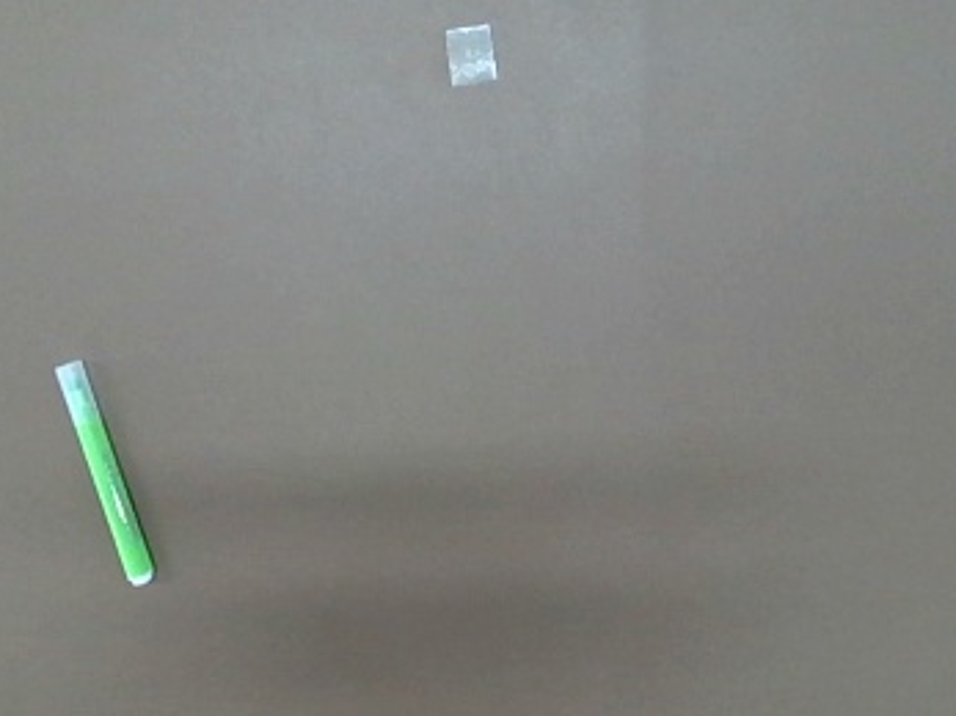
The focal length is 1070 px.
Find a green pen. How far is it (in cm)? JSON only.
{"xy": [84, 408], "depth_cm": 58.6}
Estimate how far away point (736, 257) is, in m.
0.566
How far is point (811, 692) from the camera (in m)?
0.604
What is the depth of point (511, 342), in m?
0.579
